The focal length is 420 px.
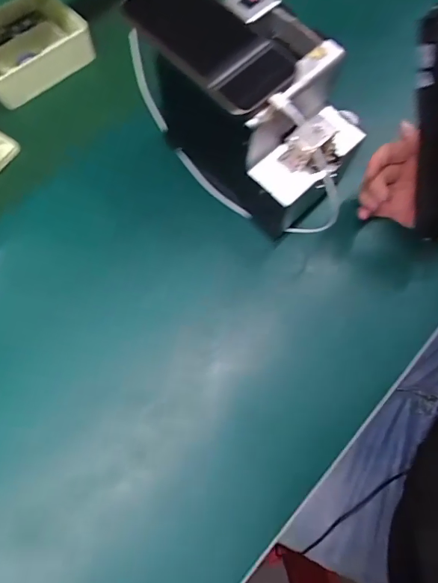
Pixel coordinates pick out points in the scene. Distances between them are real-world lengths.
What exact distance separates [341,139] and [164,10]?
21.6cm

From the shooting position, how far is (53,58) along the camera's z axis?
518 millimetres

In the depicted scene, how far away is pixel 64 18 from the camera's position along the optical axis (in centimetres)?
53.8

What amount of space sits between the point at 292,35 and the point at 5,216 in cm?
40.9

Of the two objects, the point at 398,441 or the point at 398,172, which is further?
the point at 398,441

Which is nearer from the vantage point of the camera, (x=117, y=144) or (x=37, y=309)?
(x=37, y=309)

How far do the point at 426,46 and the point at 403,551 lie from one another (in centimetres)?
52.7

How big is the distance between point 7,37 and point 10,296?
0.335m

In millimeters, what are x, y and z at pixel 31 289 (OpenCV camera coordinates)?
(-215, -3, 490)

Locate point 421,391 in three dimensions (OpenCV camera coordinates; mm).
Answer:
(259, 128, 536)

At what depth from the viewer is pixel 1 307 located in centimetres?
47.8

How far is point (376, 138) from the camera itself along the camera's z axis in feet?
2.883

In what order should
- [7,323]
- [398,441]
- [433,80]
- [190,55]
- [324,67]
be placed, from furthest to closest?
[398,441] → [7,323] → [190,55] → [324,67] → [433,80]

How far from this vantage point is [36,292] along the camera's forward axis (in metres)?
0.493

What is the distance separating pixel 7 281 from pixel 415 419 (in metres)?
0.518

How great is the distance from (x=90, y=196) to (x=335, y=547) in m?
0.542

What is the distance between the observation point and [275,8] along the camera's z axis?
38.7 cm

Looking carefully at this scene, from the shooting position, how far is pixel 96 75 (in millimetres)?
577

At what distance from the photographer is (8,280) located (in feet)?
1.568

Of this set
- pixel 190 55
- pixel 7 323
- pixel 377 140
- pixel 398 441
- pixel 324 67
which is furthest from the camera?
pixel 377 140

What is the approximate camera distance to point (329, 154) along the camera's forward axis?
413mm

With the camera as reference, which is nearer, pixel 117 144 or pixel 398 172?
pixel 398 172

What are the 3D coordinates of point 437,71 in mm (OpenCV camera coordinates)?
(173, -175, 319)
